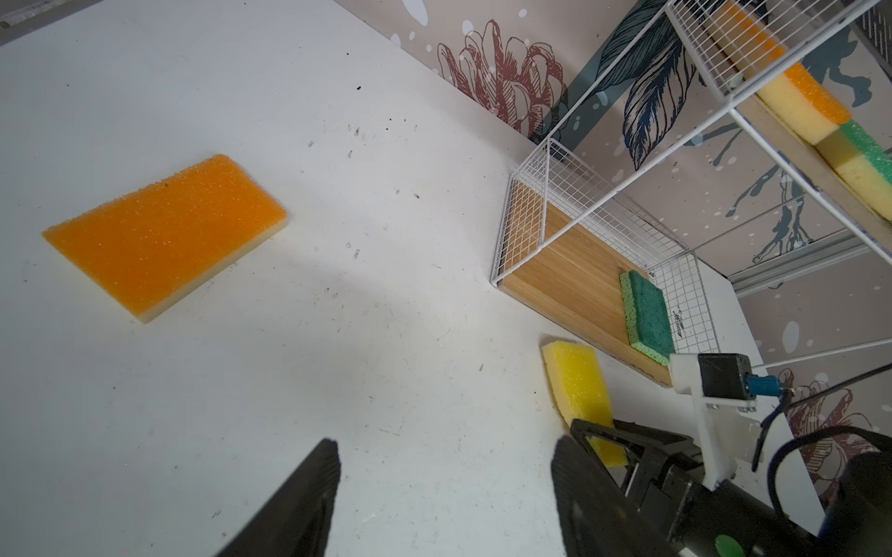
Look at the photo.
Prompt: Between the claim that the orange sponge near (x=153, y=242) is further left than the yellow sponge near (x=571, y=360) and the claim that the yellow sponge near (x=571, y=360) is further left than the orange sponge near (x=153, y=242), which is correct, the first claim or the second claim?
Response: The first claim

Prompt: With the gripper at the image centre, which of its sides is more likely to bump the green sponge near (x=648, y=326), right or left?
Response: Right

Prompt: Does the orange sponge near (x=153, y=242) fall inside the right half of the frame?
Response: No

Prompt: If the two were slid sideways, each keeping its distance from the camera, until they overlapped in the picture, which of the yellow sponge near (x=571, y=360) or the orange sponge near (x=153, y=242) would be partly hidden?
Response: The yellow sponge

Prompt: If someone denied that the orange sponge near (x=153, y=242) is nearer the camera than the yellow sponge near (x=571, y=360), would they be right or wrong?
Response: Wrong

